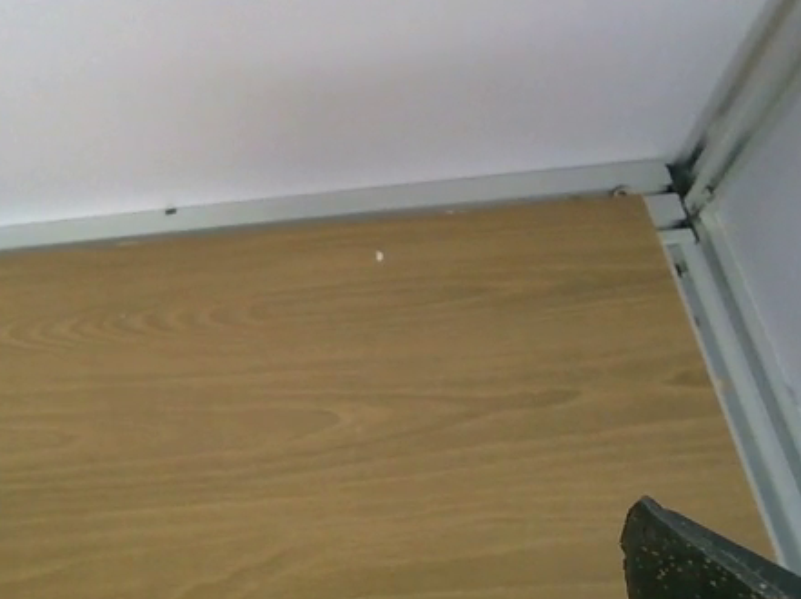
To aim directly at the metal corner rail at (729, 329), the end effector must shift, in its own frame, down.
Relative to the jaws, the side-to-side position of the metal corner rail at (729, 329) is 10.4 inches to the right.
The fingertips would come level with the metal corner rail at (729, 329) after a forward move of 12.2 inches.
